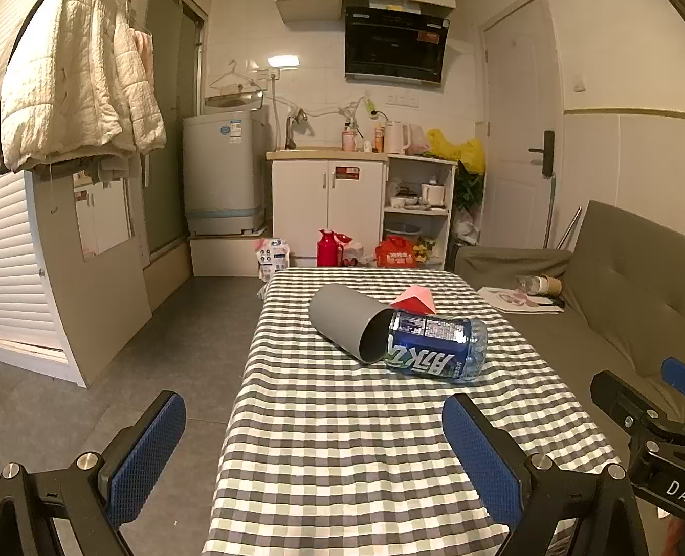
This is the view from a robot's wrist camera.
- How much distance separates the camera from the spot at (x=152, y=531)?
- ~44.5 cm.
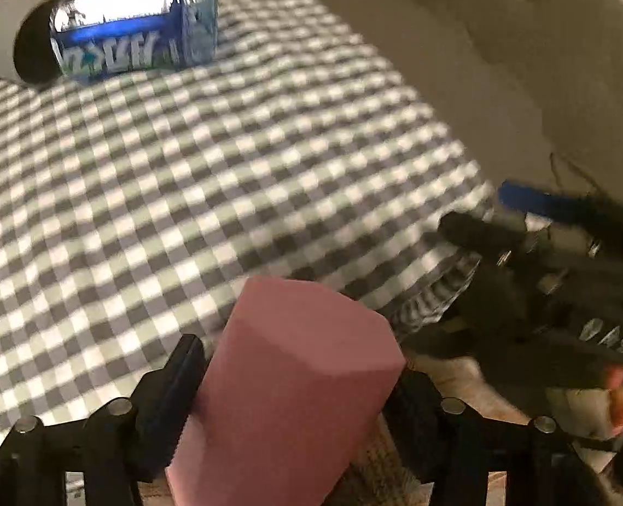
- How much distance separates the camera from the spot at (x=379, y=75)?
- ~23.6 cm.
